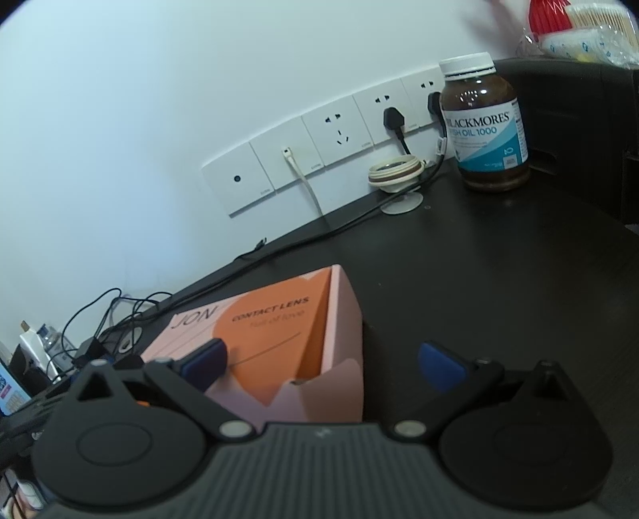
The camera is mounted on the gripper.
Depth check: is point column 348, row 232 in front of point column 560, row 215 from the camera's point of view? Answer: no
Depth check: is point column 276, row 176 in front of point column 336, row 304 from the camera's point of view? Answer: no
Depth check: is point column 86, row 232 in front of point column 290, row 276 from the camera's point of view? Answer: no
Need depth of point column 518, row 172 from the camera. (in inches) A rough figure will do. Answer: 11
